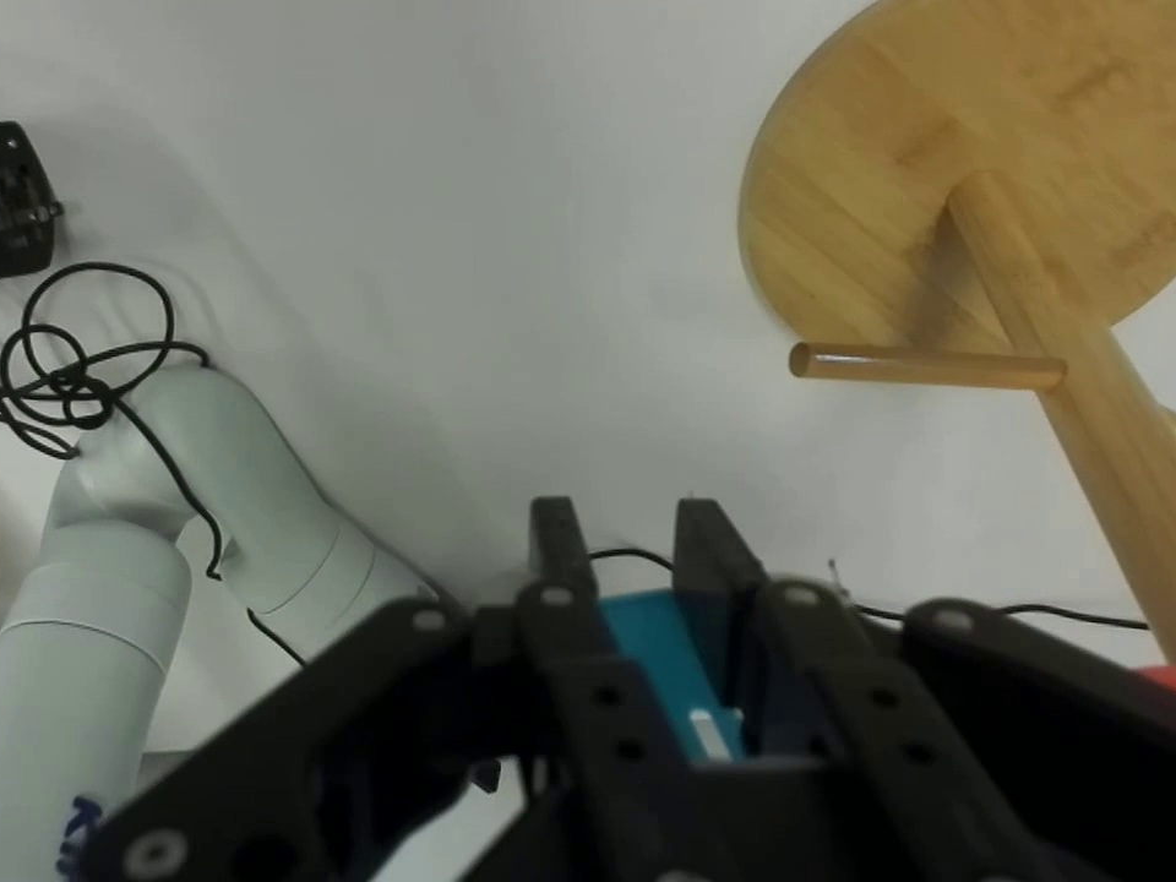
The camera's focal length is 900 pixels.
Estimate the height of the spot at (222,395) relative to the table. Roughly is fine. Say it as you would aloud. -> eighteen millimetres
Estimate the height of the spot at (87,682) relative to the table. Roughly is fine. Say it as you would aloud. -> one hundred seventy-eight millimetres
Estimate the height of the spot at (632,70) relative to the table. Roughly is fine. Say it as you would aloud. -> zero millimetres
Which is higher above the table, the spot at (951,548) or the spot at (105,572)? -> the spot at (105,572)
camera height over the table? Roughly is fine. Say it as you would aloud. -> three hundred fifty-eight millimetres
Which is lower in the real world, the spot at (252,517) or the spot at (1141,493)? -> the spot at (252,517)
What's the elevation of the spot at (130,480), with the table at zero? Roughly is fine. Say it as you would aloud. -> sixty-nine millimetres
